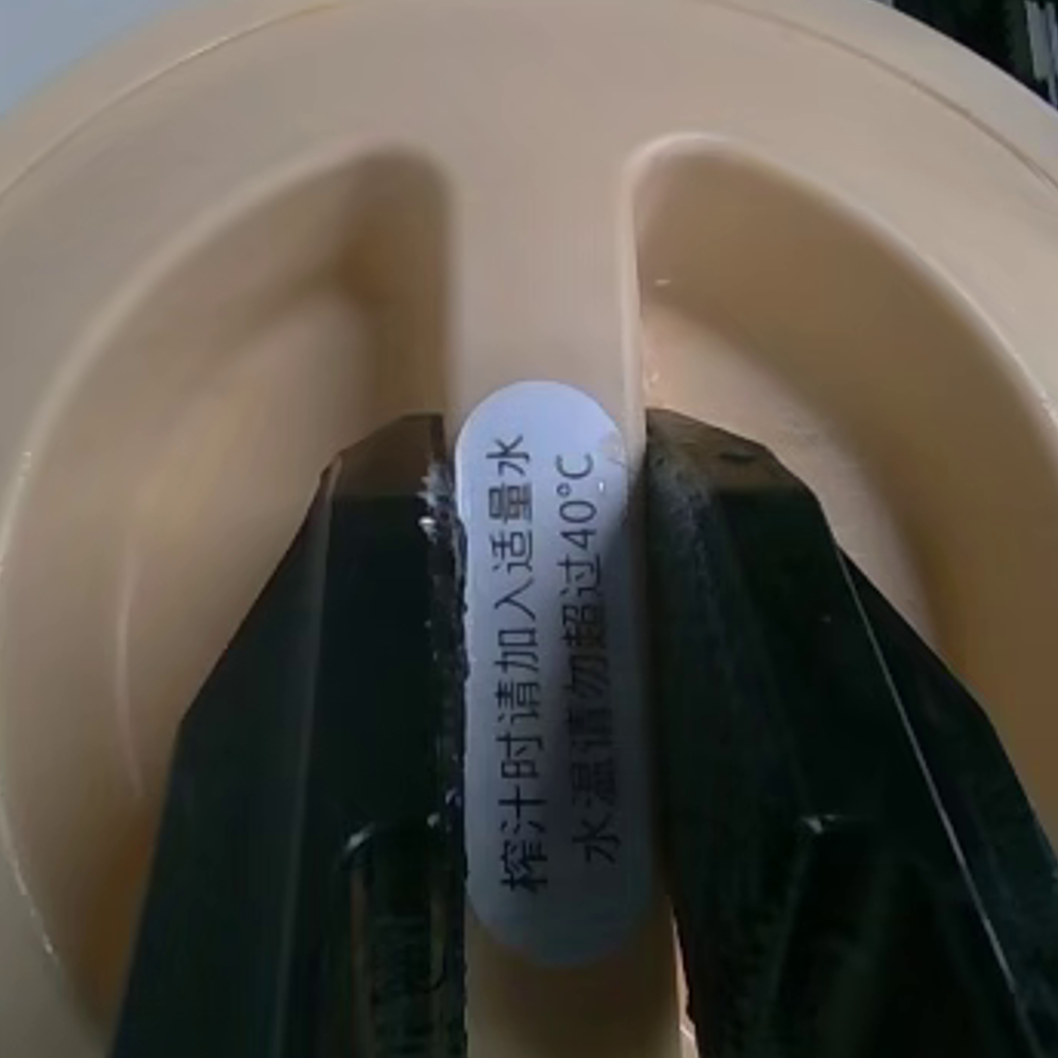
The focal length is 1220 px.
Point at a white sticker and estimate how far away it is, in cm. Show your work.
Location: (539, 681)
Opposite edges: (540, 381), (564, 962)
Span in pixels = √((564 - 540)² + (962 - 381)²) = 581 px
Real span ≈ 4.1 cm
Distance = focal length · real span / span in pixels = 1220 · 4.1 / 581 = 8.6 cm
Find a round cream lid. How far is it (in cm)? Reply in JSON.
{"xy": [56, 628], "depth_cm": 9.8}
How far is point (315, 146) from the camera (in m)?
0.109
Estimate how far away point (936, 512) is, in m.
0.109
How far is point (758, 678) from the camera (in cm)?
6.6
